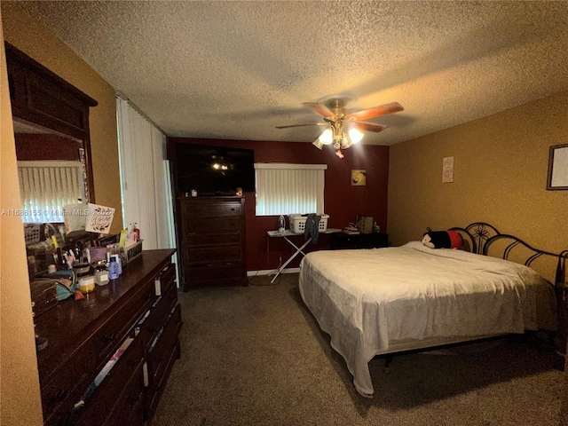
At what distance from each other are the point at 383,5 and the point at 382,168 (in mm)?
3651

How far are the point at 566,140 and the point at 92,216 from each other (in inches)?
155

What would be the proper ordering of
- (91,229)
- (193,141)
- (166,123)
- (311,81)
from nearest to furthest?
1. (91,229)
2. (311,81)
3. (166,123)
4. (193,141)

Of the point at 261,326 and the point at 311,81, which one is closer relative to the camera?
the point at 311,81

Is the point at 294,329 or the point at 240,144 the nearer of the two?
the point at 294,329

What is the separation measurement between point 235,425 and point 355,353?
0.94m

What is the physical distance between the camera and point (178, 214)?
377cm

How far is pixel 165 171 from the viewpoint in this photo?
10.9ft

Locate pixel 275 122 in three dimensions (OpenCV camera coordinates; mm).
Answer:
(-110, -1192, 2930)

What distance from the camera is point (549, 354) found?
79.5 inches

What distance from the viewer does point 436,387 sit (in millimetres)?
1707

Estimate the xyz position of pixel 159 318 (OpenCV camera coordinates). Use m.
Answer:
(-0.88, 0.74, 1.57)

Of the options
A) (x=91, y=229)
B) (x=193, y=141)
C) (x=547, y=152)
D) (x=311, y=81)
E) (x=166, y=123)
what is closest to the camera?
(x=91, y=229)

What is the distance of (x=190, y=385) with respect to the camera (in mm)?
1737

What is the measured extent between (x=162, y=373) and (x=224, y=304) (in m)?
1.38

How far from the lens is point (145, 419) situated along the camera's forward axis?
4.37 ft

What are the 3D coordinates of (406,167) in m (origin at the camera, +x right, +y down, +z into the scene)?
(2.21, -0.82, 4.01)

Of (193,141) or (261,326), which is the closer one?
(261,326)

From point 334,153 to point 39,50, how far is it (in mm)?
3787

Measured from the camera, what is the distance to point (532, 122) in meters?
2.29

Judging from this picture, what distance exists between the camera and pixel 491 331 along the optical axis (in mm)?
1900

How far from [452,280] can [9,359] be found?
245cm

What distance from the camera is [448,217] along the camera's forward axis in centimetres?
324
